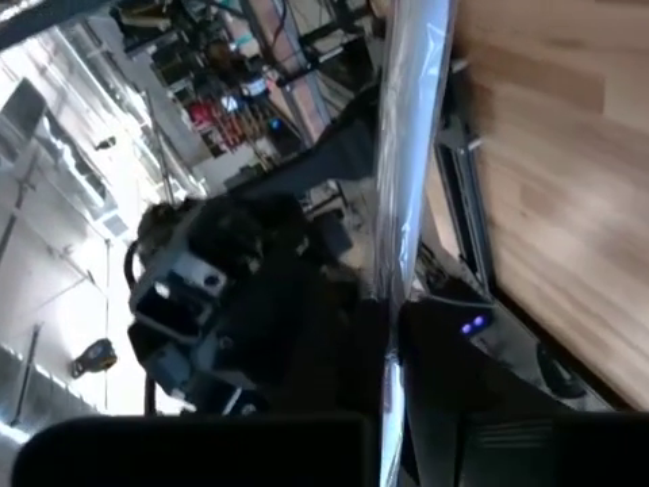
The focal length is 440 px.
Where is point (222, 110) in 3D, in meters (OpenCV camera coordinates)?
(-0.827, -1.090, 3.664)

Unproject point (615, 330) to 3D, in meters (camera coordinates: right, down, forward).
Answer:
(0.359, 0.108, 0.508)

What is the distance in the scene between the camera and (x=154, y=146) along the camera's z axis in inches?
170.59

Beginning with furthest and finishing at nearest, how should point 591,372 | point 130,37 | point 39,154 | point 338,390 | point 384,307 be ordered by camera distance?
point 39,154 > point 130,37 > point 591,372 > point 384,307 > point 338,390

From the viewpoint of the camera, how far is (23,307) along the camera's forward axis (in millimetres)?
3253

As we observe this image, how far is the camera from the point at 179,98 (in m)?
3.88

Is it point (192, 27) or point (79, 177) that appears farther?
point (79, 177)

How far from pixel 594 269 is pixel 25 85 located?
482.8 cm

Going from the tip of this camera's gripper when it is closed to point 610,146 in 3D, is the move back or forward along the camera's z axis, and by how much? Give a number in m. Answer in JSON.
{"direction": "forward", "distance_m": 0.252}

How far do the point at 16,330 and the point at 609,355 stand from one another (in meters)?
3.60

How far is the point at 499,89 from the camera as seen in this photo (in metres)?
0.47

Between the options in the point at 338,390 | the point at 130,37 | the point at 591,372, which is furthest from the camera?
the point at 130,37

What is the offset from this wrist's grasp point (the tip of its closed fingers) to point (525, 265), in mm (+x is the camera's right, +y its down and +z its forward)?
(295, 15, 551)

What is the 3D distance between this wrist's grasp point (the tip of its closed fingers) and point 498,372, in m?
0.04

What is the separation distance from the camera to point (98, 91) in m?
4.27

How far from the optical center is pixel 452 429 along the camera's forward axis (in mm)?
65

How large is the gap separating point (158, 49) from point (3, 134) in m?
1.39

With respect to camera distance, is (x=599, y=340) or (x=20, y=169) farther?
(x=20, y=169)

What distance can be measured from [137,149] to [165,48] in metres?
1.11

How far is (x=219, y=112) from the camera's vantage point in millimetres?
3743

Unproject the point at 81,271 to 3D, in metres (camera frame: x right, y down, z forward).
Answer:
(-2.125, 0.245, 4.009)

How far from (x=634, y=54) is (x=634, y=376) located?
42.3 cm

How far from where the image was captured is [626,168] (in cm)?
35.5

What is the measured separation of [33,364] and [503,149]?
3.24m

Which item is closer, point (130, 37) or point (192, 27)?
point (192, 27)

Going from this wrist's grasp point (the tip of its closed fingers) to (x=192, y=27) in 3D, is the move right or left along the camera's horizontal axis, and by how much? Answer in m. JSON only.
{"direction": "left", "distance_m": 0.935}

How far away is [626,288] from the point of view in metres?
0.44
